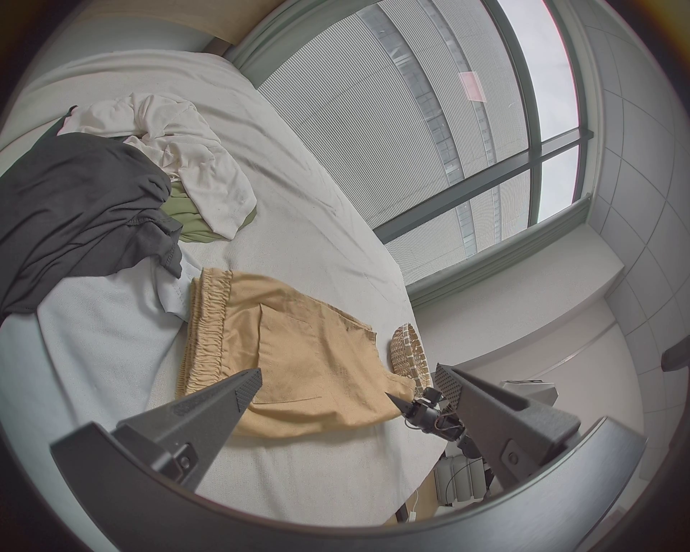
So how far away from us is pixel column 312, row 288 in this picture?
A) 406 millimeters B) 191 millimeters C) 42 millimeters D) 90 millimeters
A
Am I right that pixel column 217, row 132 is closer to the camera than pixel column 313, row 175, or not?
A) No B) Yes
B
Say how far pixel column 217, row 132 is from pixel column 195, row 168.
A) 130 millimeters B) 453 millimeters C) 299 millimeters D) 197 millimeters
D
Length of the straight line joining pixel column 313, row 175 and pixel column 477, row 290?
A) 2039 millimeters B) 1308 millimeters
A
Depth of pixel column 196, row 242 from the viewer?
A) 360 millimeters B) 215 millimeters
B
